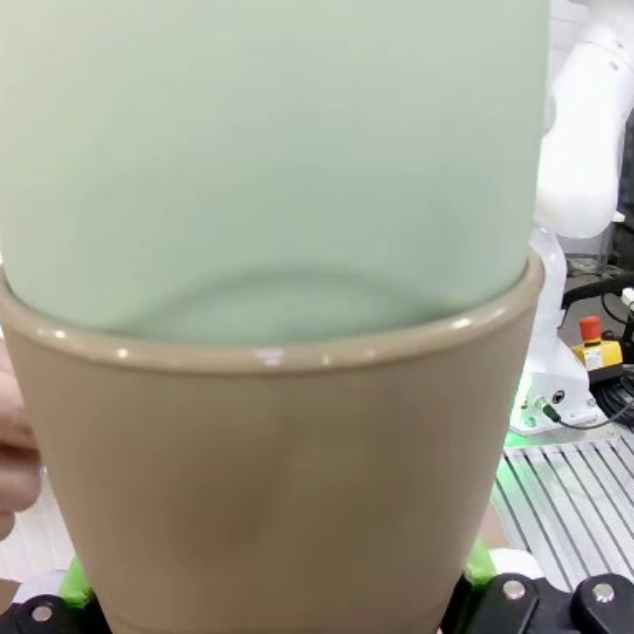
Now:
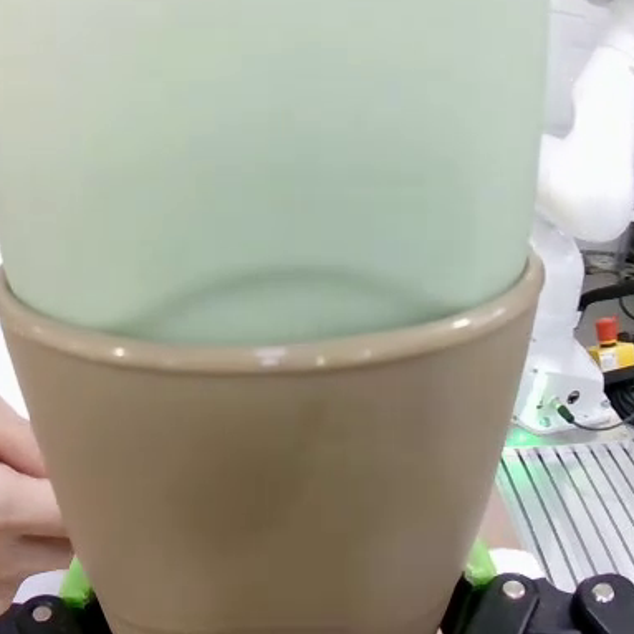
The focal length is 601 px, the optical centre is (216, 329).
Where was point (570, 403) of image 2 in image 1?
[555, 402]
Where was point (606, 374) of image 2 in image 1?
[591, 373]
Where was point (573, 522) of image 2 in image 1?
[562, 521]
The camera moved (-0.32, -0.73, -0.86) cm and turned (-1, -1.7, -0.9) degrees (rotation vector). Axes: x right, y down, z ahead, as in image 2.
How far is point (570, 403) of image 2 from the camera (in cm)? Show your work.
Same point in image 1: (555, 402)
Lens distortion: too large to triangulate
Depth ~ 76.5 cm
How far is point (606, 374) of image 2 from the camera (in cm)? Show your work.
Same point in image 1: (591, 373)
Lens distortion: too large to triangulate
Depth ~ 83.1 cm
